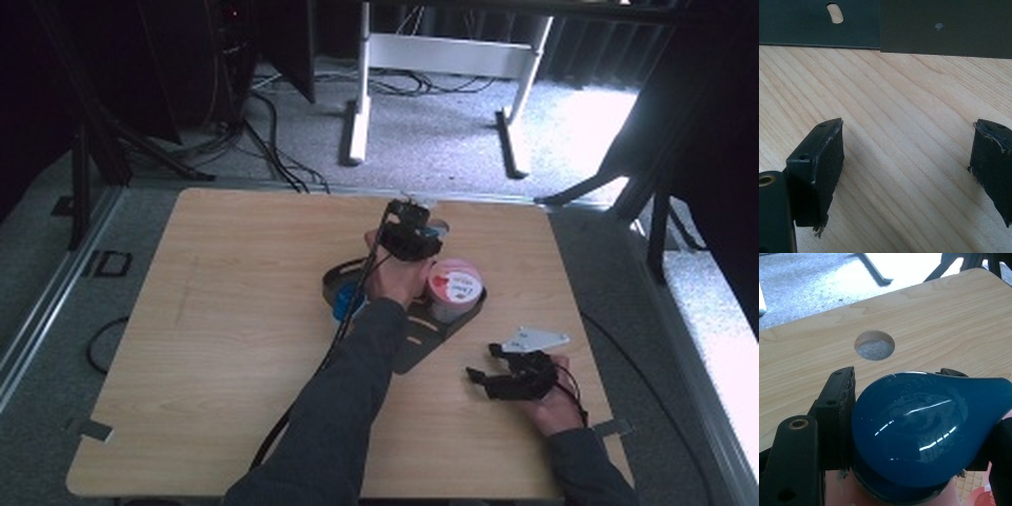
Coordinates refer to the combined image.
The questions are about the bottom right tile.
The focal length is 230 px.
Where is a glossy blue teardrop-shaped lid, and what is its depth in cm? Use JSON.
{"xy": [921, 429], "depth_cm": 7.1}
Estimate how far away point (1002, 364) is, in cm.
27.2
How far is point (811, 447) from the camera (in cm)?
6.3
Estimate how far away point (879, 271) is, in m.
1.411
